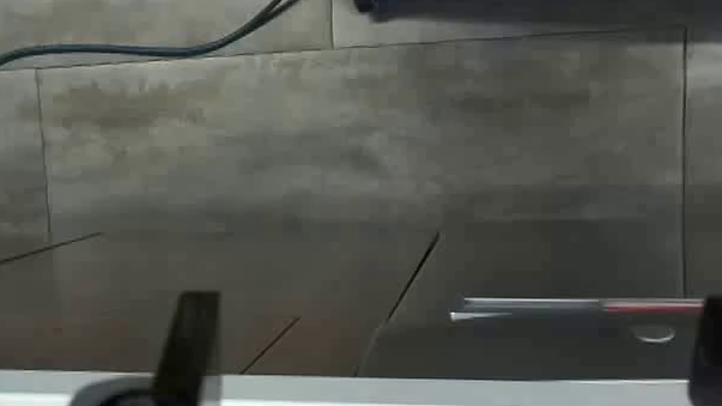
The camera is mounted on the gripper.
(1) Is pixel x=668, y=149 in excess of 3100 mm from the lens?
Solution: no
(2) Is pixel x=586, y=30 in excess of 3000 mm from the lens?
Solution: no
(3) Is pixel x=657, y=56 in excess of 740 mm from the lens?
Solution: yes
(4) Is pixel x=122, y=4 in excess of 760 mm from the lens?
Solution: yes
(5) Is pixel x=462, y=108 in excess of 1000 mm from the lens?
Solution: yes
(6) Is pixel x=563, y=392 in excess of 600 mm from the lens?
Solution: no
